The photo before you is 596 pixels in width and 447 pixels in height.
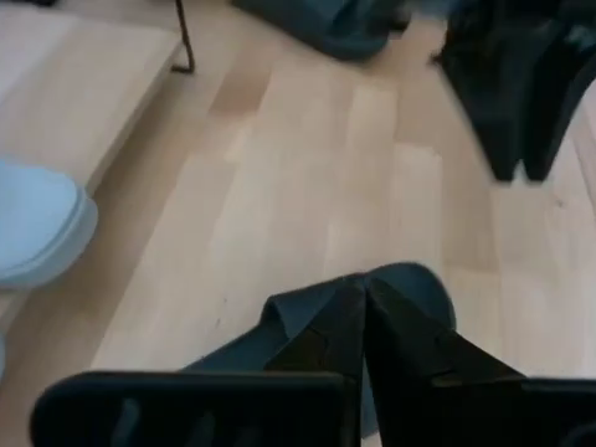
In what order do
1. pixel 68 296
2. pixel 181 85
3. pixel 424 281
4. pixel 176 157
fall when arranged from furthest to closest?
pixel 181 85 > pixel 176 157 > pixel 68 296 > pixel 424 281

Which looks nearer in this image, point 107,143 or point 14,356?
point 14,356

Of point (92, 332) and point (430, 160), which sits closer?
point (92, 332)

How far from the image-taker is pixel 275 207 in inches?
13.90

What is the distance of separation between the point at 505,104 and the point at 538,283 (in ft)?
0.601

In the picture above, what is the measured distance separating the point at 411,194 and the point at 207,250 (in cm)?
18.7

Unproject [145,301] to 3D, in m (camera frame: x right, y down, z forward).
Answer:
(-0.112, 0.058, 0.305)

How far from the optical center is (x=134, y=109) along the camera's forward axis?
0.353 m

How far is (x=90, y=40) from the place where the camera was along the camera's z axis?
40.4 centimetres

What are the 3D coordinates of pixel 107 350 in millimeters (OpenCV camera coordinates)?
(-131, 88, 284)

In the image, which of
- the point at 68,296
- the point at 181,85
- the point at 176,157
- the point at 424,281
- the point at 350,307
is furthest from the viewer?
the point at 181,85

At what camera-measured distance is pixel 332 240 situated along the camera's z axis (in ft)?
1.101

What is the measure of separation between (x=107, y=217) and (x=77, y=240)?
0.091 metres

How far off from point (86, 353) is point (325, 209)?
210mm

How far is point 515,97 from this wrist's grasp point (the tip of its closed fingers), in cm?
15.3

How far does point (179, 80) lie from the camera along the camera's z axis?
0.450 m

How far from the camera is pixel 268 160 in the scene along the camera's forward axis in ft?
1.262

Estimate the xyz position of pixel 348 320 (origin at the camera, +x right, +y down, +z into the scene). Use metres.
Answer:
(0.010, 0.019, 0.076)

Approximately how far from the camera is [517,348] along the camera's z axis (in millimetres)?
283

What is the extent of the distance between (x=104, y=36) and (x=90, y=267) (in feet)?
0.779

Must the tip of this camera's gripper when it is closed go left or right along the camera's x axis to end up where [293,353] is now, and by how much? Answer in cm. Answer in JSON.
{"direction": "left", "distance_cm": 1.9}

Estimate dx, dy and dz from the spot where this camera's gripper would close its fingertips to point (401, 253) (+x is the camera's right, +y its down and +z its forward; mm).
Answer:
(68, 5, 220)

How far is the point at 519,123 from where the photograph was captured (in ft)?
0.661

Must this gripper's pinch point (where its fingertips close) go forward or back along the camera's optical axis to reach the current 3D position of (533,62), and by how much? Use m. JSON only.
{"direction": "forward", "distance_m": 0.082}

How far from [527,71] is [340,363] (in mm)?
195

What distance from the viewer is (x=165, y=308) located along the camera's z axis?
0.301 meters

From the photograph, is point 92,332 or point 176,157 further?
point 176,157
